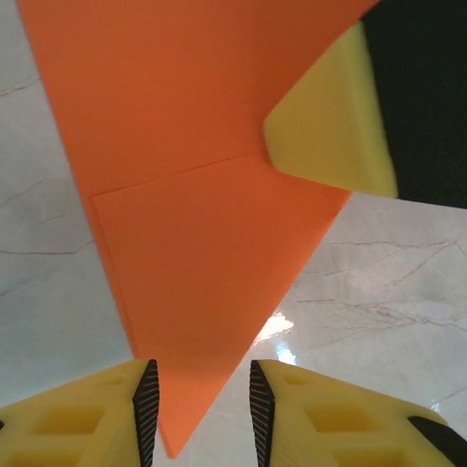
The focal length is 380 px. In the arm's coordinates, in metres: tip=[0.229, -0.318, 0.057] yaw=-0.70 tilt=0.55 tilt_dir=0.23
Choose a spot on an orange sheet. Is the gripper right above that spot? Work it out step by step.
Orange sheet: at (163, 88)
Where the gripper would land: (162, 336)
Error right in the image: about 0.000 m
Error up in the image: about 0.082 m
Image right, in the arm's axes = (cos(yaw), sin(yaw)) = (cos(-0.70), sin(-0.70)) = (0.765, -0.644)
Image up, in the arm's axes = (-sin(yaw), cos(yaw)) = (0.644, 0.765)
Move = error right * image right + error up * image up = 0.000 * (0.765, -0.644) + 0.082 * (0.644, 0.765) = (0.053, 0.063) m
New position = tip + move = (0.229, -0.318) + (0.053, 0.063) = (0.282, -0.255) m
Length of the move = sqrt(0.053^2 + 0.063^2) = 0.082 m
Lined up (within 0.02 m)? 0.082 >= 0.02, so no
